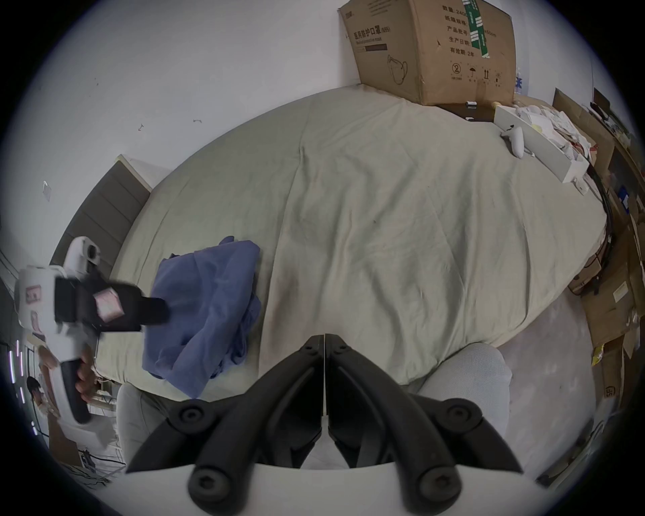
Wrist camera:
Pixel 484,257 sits 0.171 meters from the camera.
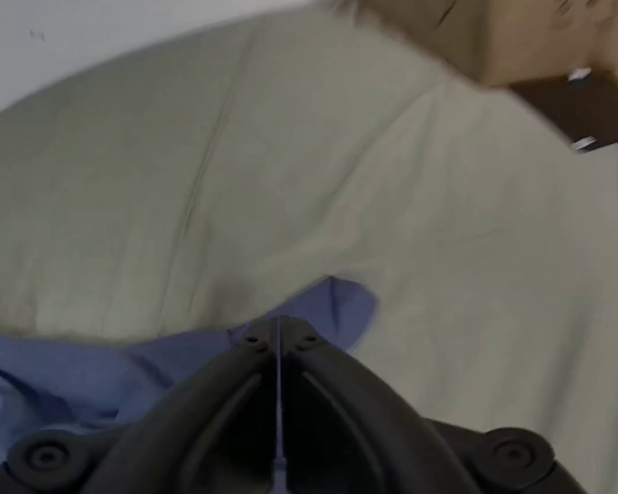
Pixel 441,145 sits 0.338 meters from the camera.
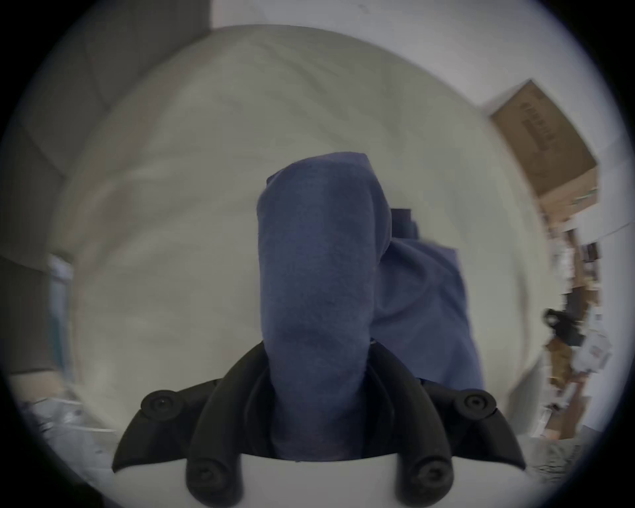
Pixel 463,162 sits 0.244 meters from the camera.
